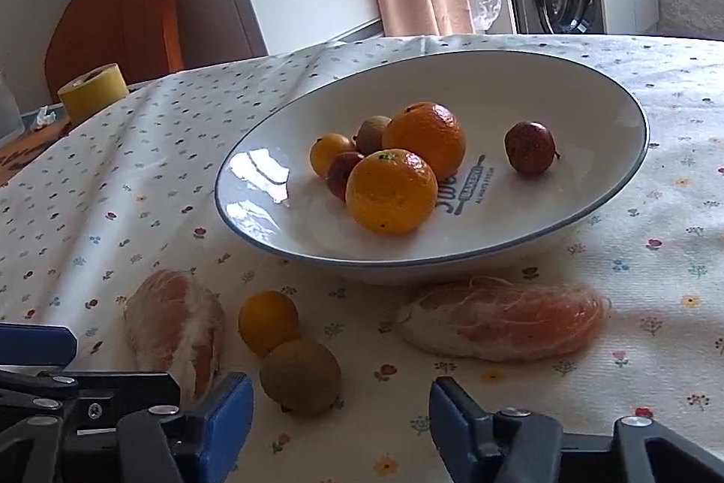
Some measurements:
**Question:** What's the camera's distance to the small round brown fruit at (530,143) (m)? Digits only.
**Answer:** 0.250

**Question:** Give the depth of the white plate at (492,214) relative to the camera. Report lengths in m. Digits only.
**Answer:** 0.244

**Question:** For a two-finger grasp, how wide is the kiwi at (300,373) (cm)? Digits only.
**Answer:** 2.7

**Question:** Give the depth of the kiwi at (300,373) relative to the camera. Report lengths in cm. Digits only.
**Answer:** 18.2

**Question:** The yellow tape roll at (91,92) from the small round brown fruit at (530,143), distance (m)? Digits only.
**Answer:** 0.507

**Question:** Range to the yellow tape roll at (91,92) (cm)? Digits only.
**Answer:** 57.3

